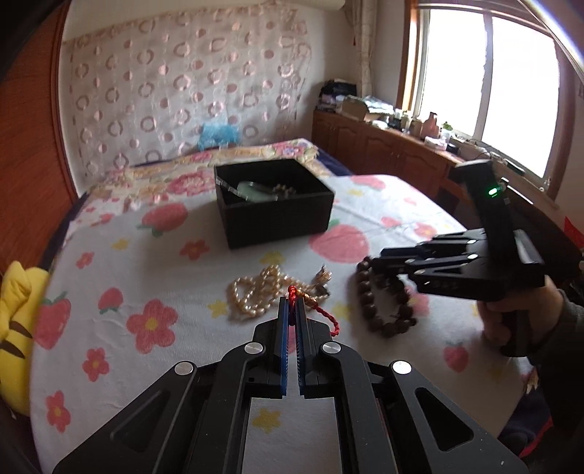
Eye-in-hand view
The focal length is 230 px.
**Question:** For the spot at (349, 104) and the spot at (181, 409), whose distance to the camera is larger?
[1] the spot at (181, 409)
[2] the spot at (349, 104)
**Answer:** [2] the spot at (349, 104)

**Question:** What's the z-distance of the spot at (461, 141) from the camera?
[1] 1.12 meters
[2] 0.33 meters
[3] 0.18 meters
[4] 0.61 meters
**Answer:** [1] 1.12 meters

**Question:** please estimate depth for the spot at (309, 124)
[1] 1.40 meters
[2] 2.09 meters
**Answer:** [2] 2.09 meters

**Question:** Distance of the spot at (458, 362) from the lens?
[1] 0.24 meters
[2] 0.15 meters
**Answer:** [2] 0.15 meters

